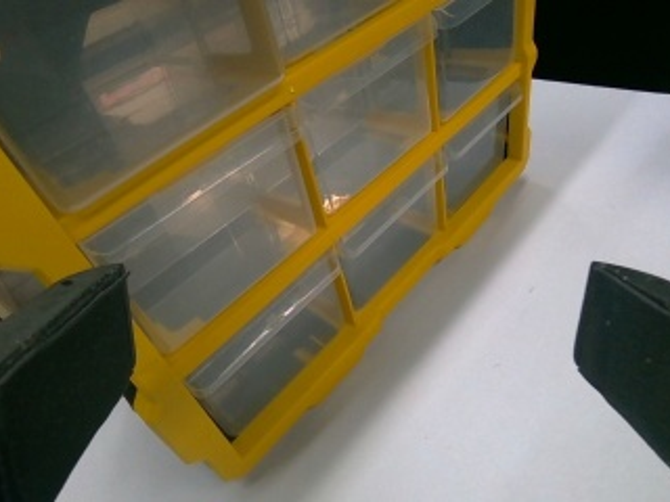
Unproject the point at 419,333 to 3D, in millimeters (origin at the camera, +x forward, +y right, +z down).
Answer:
(351, 64, 63)

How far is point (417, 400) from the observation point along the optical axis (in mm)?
311

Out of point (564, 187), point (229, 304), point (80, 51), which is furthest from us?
point (564, 187)

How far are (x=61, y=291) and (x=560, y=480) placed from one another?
0.926 ft

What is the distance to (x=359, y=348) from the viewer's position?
1.093ft

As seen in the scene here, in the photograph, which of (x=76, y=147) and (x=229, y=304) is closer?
(x=76, y=147)

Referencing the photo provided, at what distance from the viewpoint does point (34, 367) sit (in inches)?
2.33

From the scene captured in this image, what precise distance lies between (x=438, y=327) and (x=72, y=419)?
311mm

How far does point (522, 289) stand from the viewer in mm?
363

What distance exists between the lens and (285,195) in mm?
243

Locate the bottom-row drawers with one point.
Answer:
(269, 350)

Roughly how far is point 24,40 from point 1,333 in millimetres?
113

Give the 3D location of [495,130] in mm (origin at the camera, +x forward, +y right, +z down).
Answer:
(413, 141, -107)

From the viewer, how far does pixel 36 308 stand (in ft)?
0.225

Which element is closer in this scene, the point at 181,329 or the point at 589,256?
the point at 181,329

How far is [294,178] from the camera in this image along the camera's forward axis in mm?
243

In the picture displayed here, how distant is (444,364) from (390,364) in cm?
3.8

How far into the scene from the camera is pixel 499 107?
0.385 metres
